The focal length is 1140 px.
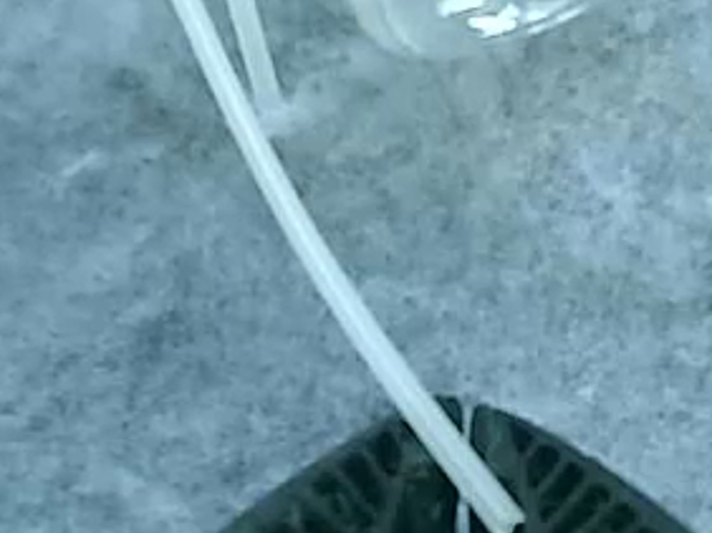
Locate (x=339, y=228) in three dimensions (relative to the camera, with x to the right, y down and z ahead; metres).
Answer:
(-0.002, -0.005, 0.142)

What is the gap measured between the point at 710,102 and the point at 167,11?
0.229 feet

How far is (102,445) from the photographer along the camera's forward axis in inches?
5.70

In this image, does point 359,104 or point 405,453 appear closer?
point 405,453

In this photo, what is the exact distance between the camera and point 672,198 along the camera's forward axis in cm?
13.5

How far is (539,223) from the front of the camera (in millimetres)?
137

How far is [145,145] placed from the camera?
0.15 meters

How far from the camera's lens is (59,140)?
5.93 inches

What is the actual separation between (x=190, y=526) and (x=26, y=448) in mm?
22

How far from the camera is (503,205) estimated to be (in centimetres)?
13.8

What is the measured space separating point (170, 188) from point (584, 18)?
5.6 cm

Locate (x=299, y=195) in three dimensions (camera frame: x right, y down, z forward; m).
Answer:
(-0.007, -0.009, 0.143)

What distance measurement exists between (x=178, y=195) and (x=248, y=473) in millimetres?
35

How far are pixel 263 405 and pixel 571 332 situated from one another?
0.04 metres

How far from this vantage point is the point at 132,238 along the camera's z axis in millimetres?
147

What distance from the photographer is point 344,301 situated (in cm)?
14.0

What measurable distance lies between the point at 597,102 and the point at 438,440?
4.7cm

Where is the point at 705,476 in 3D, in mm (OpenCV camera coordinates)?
(41, 25, 130)

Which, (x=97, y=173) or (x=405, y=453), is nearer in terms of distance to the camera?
(x=405, y=453)

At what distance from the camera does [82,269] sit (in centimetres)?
14.8
